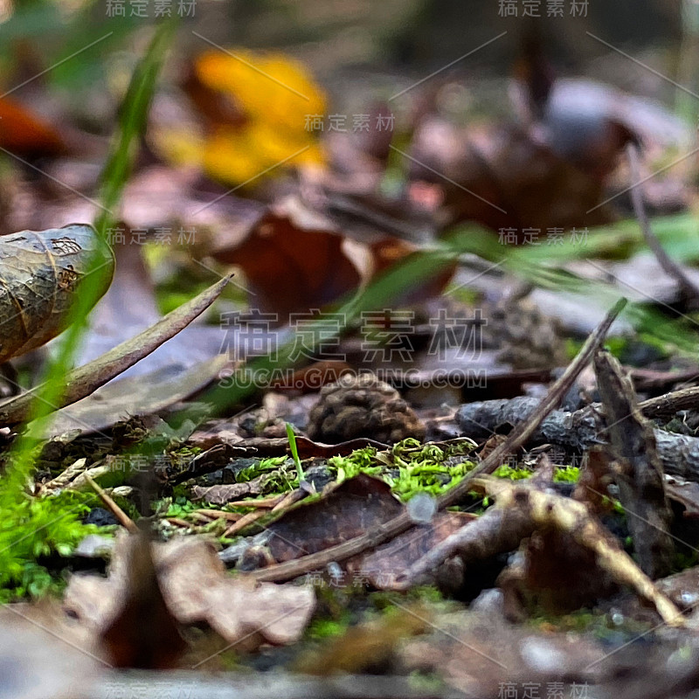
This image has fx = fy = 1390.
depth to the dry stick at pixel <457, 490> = 27.2 centimeters
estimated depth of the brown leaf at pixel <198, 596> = 24.5 centimeters
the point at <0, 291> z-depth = 29.7 centimeters
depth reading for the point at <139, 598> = 22.3 centimeters
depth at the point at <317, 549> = 26.6 centimeters
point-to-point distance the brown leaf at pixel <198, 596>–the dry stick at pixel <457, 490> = 5.7 centimeters
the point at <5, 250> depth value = 30.1 centimeters
